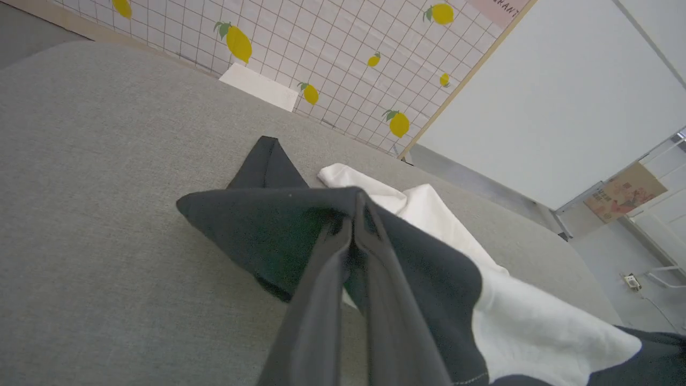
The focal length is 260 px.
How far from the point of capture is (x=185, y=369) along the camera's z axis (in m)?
0.171

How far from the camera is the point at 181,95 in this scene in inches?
13.38

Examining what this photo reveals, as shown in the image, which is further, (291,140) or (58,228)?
(291,140)

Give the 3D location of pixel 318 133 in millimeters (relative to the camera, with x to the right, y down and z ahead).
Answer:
(-37, -81, 425)

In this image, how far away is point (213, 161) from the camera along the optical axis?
0.948 ft

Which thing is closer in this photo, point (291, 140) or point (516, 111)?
point (291, 140)

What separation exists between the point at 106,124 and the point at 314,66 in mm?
684

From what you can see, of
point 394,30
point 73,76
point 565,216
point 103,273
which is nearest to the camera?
point 103,273

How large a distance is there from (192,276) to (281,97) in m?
0.732

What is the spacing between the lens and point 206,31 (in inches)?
30.83

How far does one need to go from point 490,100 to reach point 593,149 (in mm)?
661

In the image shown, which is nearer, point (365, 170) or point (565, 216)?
point (365, 170)

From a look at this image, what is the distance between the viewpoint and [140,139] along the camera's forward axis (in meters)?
0.267

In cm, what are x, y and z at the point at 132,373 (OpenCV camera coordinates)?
(-13.2, 12.0, 15.8)

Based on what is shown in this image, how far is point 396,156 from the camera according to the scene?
1.072 m

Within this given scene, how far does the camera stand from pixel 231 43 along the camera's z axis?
0.808 metres

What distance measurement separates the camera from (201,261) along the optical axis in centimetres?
21.8

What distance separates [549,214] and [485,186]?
535 millimetres

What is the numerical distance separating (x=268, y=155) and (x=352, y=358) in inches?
9.09

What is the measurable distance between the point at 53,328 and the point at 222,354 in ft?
0.344

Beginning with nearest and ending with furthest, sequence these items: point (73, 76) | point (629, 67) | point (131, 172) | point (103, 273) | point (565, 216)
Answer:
point (103, 273) < point (131, 172) < point (73, 76) < point (629, 67) < point (565, 216)

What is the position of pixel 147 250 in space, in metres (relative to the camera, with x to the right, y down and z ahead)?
(-0.153, 0.052, 0.205)

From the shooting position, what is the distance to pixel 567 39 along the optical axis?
2.992 feet
